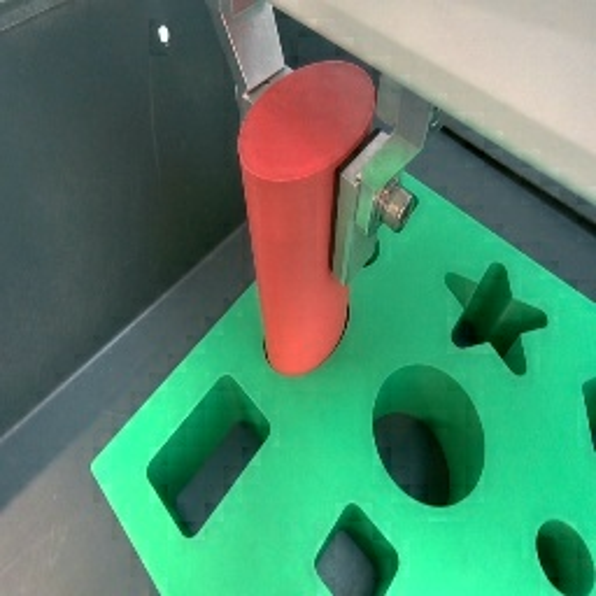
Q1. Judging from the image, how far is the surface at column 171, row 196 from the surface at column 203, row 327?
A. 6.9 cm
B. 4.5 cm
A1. A

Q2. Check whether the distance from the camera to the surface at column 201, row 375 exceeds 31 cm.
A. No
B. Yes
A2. A

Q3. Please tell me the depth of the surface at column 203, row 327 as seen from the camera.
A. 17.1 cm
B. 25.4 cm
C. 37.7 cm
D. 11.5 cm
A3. B

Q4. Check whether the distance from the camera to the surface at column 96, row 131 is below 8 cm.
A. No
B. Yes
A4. A

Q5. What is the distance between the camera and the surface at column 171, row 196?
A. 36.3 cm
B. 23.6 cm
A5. B

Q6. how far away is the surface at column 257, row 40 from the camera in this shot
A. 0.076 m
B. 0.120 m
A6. B

